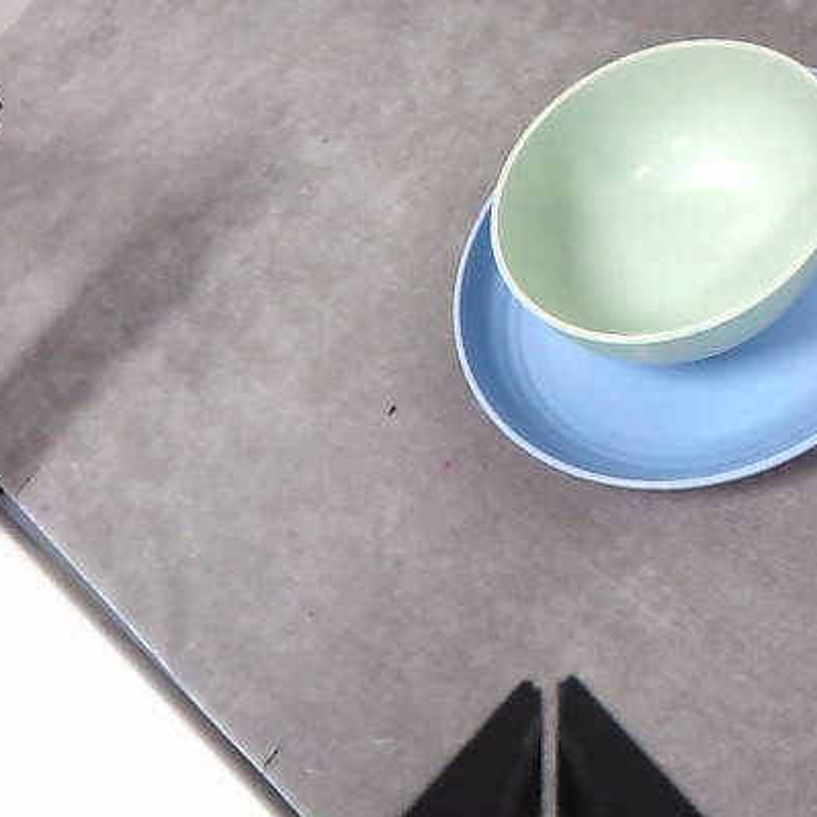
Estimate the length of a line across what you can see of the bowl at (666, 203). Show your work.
Physical span ≈ 13.4 cm
Edges: (602, 353), (733, 41)
Apparent span = √((733 - 602)² + (353 - 41)²) = 338 px
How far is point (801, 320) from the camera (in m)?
0.370
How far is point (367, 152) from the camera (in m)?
0.495
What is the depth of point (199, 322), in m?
0.488
